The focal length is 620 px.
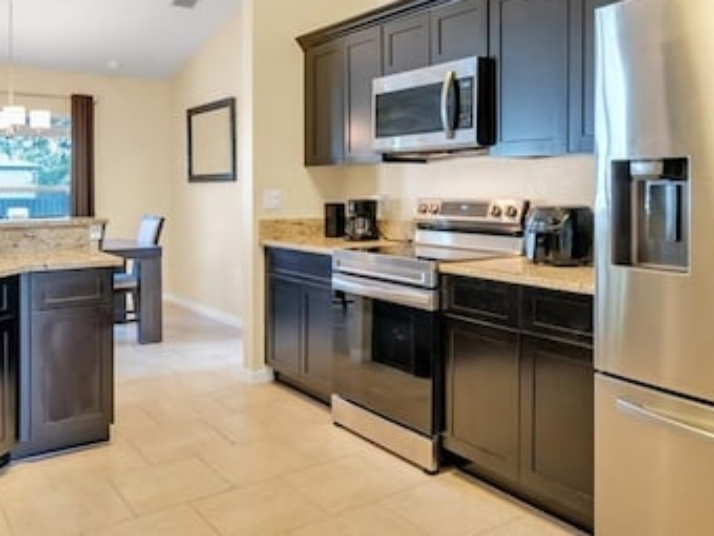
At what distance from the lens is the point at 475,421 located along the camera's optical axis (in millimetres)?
2769

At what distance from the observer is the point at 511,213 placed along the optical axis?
330 centimetres

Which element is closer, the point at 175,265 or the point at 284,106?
the point at 284,106

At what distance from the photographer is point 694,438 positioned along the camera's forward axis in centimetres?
180

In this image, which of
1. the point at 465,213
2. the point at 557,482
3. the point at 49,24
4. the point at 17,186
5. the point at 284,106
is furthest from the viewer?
the point at 17,186

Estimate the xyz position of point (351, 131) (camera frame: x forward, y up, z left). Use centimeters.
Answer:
(400, 91, 4)

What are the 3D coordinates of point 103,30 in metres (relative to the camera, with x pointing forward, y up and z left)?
(5.88, 2.39, 2.54)

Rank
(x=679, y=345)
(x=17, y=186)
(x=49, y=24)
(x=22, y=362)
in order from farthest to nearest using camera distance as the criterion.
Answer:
(x=17, y=186)
(x=49, y=24)
(x=22, y=362)
(x=679, y=345)

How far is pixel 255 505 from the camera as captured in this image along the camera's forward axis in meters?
2.63

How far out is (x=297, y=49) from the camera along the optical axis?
4324 millimetres

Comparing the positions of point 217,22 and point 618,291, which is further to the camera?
point 217,22

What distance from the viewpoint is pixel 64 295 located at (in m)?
2.97

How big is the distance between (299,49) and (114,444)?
2858 millimetres

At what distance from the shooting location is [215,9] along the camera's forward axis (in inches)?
230

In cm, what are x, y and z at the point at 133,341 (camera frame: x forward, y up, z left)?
(548, -64, 201)

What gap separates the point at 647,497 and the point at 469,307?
1016 mm

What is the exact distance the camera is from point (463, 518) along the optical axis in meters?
2.58

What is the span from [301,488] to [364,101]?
2.31m

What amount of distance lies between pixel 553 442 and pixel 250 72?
3019mm

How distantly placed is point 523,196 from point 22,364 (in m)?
2.65

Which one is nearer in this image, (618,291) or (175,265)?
(618,291)

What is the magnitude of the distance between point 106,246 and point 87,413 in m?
2.46

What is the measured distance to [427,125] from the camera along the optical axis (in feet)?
11.0
